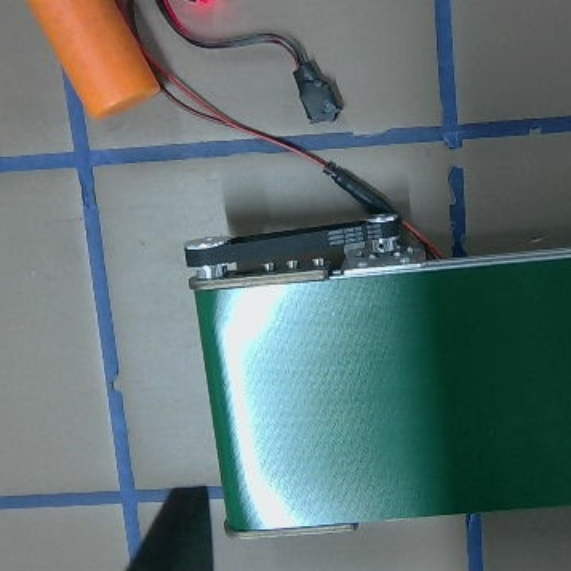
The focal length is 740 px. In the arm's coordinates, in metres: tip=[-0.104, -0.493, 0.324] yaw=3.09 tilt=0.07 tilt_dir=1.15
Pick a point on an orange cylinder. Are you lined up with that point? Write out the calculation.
Orange cylinder: pixel (72, 5)
Going straight down, the gripper lands at: (406, 235)
Gap right in the image ≈ -0.197 m
Gap up in the image ≈ 0.144 m
Image right, in the arm's axes = (cos(yaw), sin(yaw)) = (cos(3.09), sin(3.09)) = (-0.999, 0.052)
Image up, in the arm's axes = (-sin(yaw), cos(yaw)) = (-0.052, -0.999)
Move = gap right · image right + gap up · image up = -0.197 · (-0.999, 0.052) + 0.144 · (-0.052, -0.999) = (0.189, -0.154) m
Target = tip + move = (-0.104, -0.493) + (0.189, -0.154) = (0.085, -0.647) m
Length of the move = √(0.189² + (-0.154)²) = 0.244 m
Lined up (within 0.02 m)? 0.244 ≥ 0.02, so no
